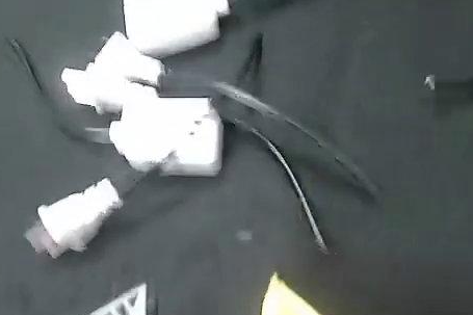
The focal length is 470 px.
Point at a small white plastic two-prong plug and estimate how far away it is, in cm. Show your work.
Position in the image: (71, 220)
Edge pixels: (30, 242), (121, 202)
Span in the image = sqrt((121 - 30)^2 + (242 - 202)^2) = 99 px
True span: about 5.4 cm
Depth = focal length * true span / span in the image = 470 * 5.4 / 99 = 25.6 cm
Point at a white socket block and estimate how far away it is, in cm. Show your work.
Position in the image: (172, 17)
Edge pixels: (126, 29), (227, 2)
Span in the image = sqrt((227 - 126)^2 + (29 - 2)^2) = 105 px
True span: about 6.1 cm
Depth = focal length * true span / span in the image = 470 * 6.1 / 105 = 27.3 cm
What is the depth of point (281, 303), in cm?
12.6
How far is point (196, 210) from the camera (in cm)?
24.9
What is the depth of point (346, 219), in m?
0.231
